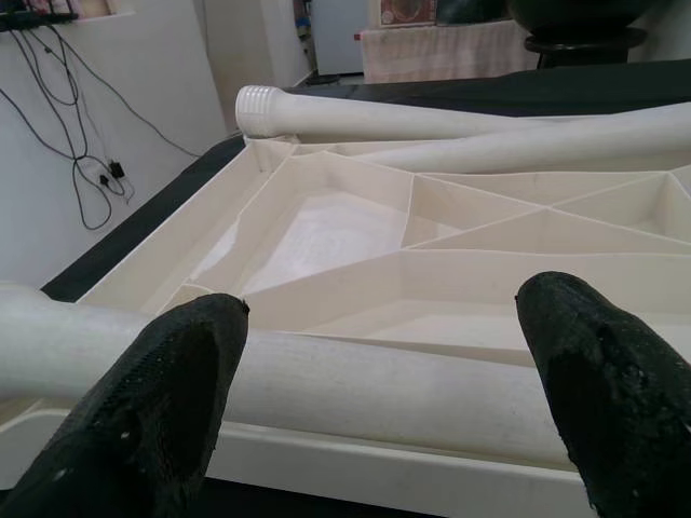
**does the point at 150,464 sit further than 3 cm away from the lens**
yes

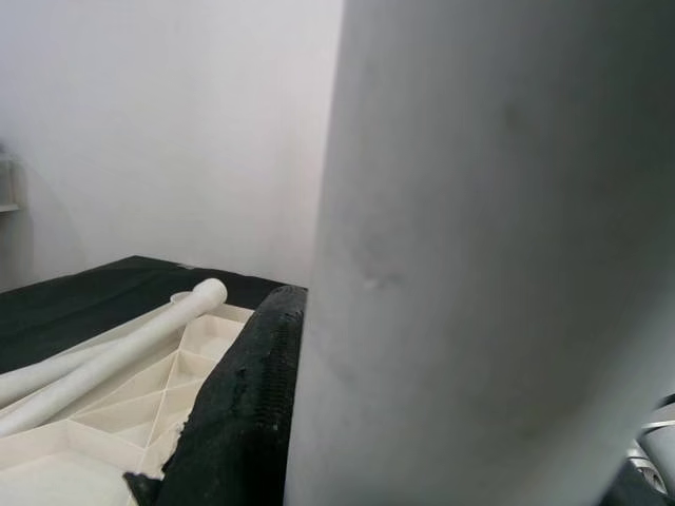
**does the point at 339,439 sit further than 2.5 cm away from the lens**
yes

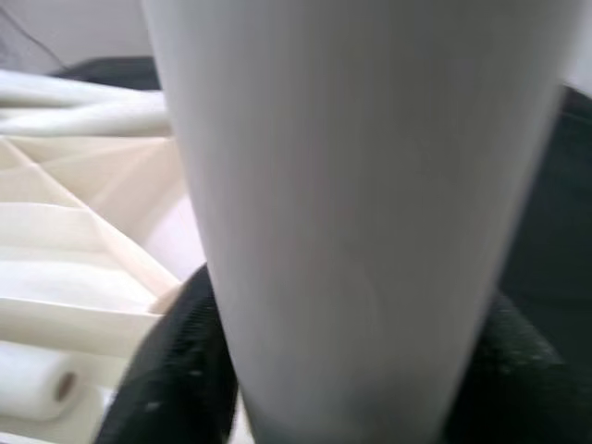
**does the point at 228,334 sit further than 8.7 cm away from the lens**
no

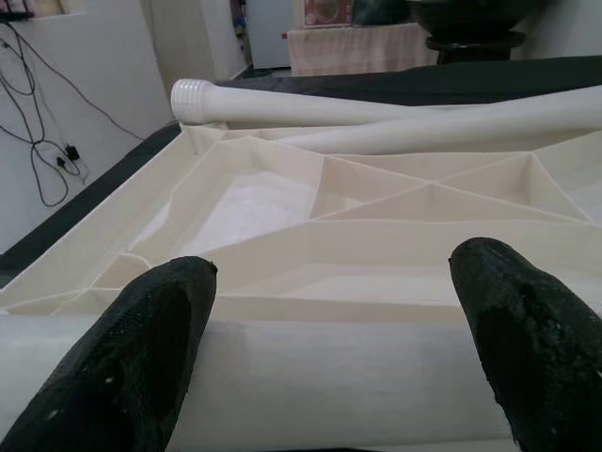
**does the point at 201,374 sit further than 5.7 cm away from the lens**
yes

